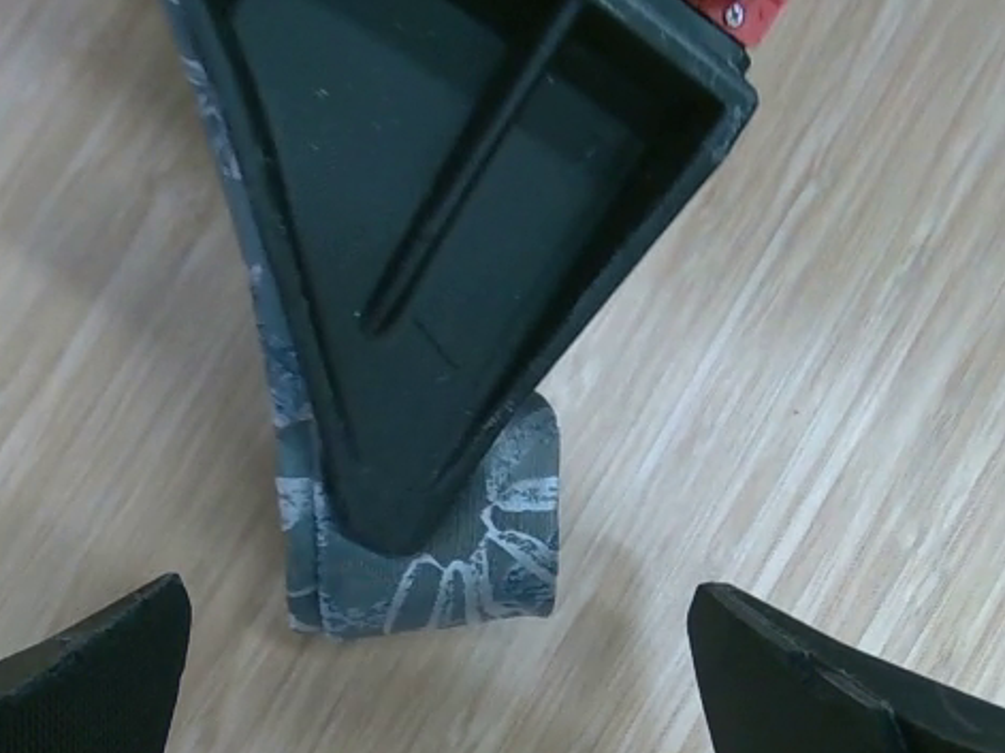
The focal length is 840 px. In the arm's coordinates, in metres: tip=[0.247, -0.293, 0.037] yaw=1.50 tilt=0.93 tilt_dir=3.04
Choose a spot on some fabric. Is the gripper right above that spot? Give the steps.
Fabric: pixel (489, 564)
Spot straight below the gripper: (446, 597)
Gap right in the picture ≈ 0.007 m
Gap up in the picture ≈ 0.006 m
Picture right, in the arm's axes = (cos(yaw), sin(yaw)) = (cos(1.50), sin(1.50)) = (0.071, 0.997)
Picture up, in the arm's axes = (-sin(yaw), cos(yaw)) = (-0.997, 0.071)
Move = gap right · picture right + gap up · picture up = 0.007 · (0.071, 0.997) + 0.006 · (-0.997, 0.071) = (-0.005, 0.007) m
Goal = tip + move = (0.247, -0.293) + (-0.005, 0.007) = (0.242, -0.286) m
Length of the move = √((-0.005)² + 0.007²) = 0.009 m
Lined up (within 0.02 m)? 0.009 < 0.02, so yes
